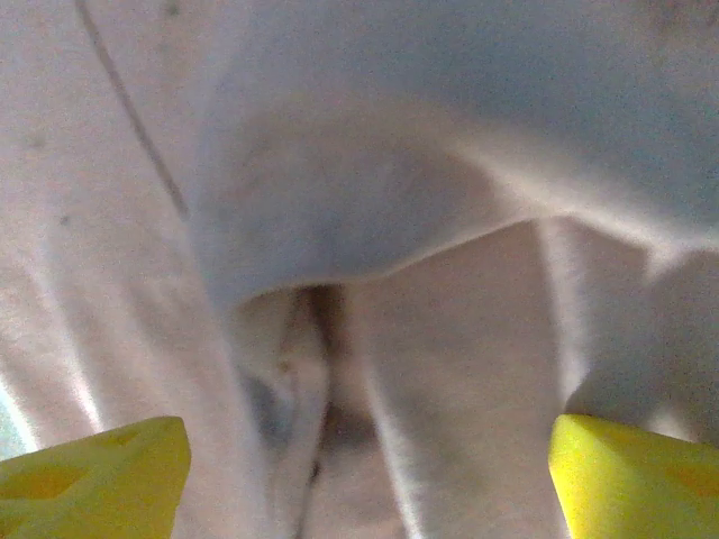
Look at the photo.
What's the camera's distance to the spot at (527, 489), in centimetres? I'd estimate 10.1cm.
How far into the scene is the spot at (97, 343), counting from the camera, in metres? 0.139m or so.
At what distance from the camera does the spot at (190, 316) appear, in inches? The camera is 4.9in from the spot at (190, 316).
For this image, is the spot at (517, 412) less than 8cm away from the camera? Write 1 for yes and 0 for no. 0
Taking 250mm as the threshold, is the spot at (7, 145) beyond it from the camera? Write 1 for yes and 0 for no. 0
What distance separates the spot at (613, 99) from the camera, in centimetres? The camera is 7.4cm from the spot at (613, 99).
